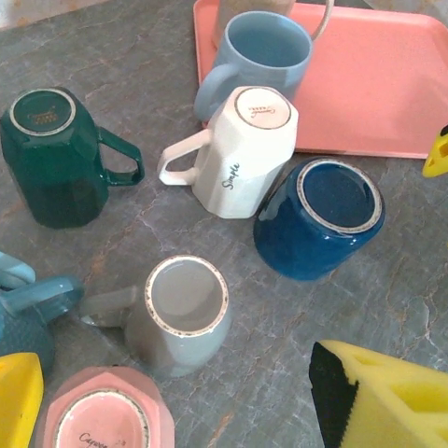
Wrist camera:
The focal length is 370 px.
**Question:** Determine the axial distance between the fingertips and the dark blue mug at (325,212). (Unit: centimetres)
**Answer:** roughly 19 cm

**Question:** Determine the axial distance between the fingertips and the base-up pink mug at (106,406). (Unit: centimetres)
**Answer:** roughly 6 cm

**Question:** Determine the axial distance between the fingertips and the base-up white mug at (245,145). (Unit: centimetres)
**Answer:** roughly 22 cm

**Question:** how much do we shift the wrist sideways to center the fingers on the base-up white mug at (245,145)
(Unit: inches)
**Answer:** 2 in to the right

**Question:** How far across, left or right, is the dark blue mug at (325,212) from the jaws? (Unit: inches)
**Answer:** 5 in to the right

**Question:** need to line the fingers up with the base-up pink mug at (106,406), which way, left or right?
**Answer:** left

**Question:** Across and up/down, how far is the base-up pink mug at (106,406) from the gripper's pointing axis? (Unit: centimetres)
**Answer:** 3 cm to the left and 9 cm down

